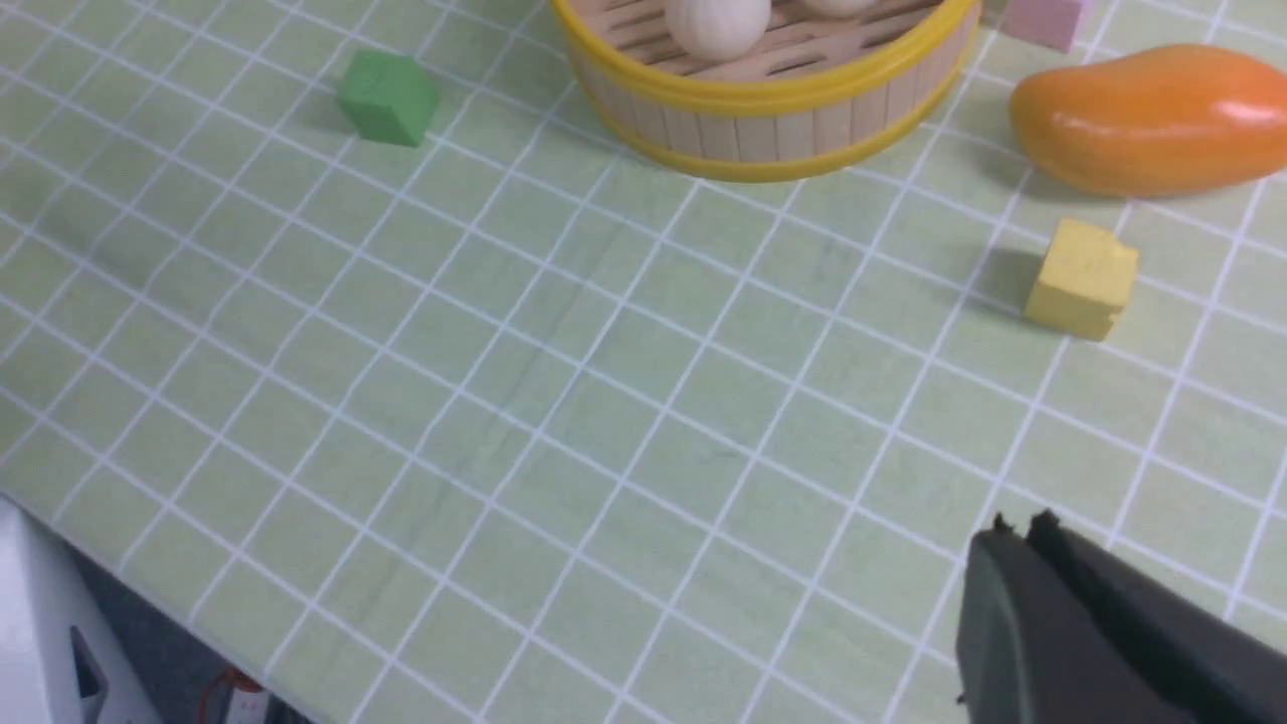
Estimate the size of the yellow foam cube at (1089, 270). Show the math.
Real size ~ 4.6 cm
Opposite edges: (1066, 330), (1105, 230)
Size in the image = sqrt((1105 - 1066)**2 + (330 - 230)**2) = 107 px
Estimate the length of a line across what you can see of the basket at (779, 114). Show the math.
Real size ~ 18.5 cm
Opposite edges: (584, 91), (946, 91)
Size in the image = 946 - 584 = 362 px
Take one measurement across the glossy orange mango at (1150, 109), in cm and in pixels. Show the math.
Real size ~ 6.5 cm
Opposite edges: (1140, 52), (1166, 195)
Size in the image = sqrt((1166 - 1140)**2 + (195 - 52)**2) = 145 px
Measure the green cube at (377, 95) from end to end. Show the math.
Real size ~ 5.0 cm
Opposite edges: (339, 89), (435, 106)
Size in the image = sqrt((435 - 339)**2 + (106 - 89)**2) = 97 px
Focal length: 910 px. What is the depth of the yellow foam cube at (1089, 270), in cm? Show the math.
Distance from the camera = focal length * real size / size in the image = 910 * 4.6 / 107 = 39.1 cm
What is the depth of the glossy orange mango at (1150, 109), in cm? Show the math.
Distance from the camera = focal length * real size / size in the image = 910 * 6.5 / 145 = 40.8 cm
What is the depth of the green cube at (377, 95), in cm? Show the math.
Distance from the camera = focal length * real size / size in the image = 910 * 5.0 / 97 = 46.9 cm
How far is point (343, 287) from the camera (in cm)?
48.5
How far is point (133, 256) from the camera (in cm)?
52.3
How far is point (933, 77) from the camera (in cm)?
44.9
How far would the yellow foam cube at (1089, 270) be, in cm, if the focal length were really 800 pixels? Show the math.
Distance from the camera = focal length * real size / size in the image = 800 * 4.6 / 107 = 34.4 cm
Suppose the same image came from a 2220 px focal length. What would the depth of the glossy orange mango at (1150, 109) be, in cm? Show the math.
Distance from the camera = focal length * real size / size in the image = 2220 * 6.5 / 145 = 99.5 cm
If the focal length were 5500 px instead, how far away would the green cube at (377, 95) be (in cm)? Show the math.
Distance from the camera = focal length * real size / size in the image = 5500 * 5.0 / 97 = 283.5 cm
